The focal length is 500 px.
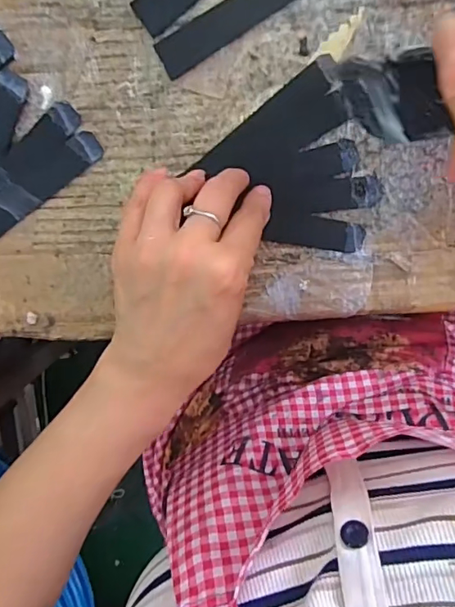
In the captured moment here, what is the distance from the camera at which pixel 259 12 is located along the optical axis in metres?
0.294

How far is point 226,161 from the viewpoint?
309mm

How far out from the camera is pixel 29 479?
277mm

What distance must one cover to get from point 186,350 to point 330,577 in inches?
4.80

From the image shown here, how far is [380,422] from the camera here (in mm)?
284

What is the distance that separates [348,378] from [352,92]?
0.178 metres

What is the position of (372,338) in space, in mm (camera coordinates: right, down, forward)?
(117, 28, 408)

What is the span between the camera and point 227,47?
29.8 cm

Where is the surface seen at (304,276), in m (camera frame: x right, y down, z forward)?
(0.049, -0.017, 0.319)

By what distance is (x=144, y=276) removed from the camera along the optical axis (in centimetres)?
24.8

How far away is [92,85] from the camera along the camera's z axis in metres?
0.305

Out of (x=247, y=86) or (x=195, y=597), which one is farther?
(x=247, y=86)

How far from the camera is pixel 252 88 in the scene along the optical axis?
0.301m

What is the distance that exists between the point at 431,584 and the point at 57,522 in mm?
188

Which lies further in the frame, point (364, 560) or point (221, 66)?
point (221, 66)

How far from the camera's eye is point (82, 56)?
301mm

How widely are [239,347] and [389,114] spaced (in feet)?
0.762

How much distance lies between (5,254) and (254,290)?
0.158 metres

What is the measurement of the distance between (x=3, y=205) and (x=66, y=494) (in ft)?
0.579

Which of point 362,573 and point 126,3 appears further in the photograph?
point 126,3

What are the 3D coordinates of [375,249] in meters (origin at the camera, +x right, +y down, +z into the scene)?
(0.093, -0.034, 0.320)
